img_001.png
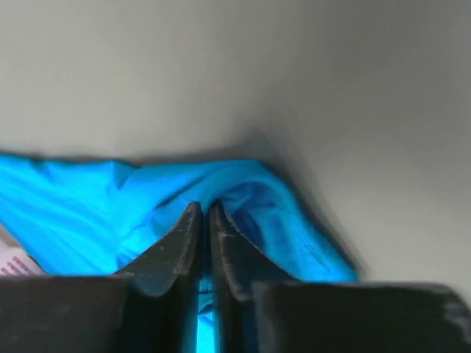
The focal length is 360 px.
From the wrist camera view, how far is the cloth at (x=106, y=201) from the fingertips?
Roughly 12.7 centimetres

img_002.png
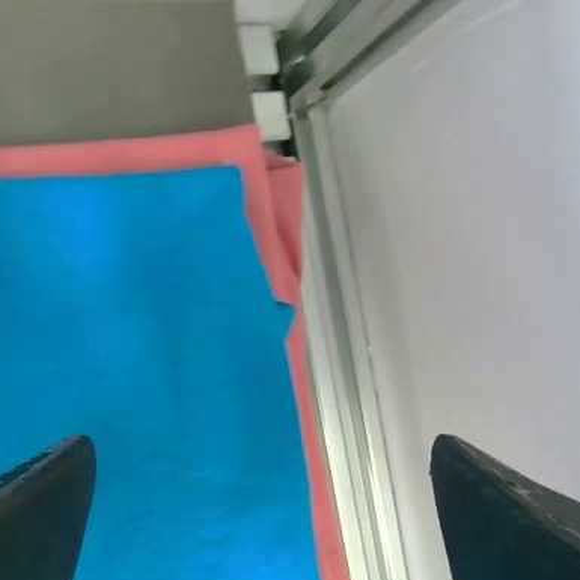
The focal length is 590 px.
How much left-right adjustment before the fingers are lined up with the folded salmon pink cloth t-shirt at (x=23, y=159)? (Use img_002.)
Left by 8.1 centimetres

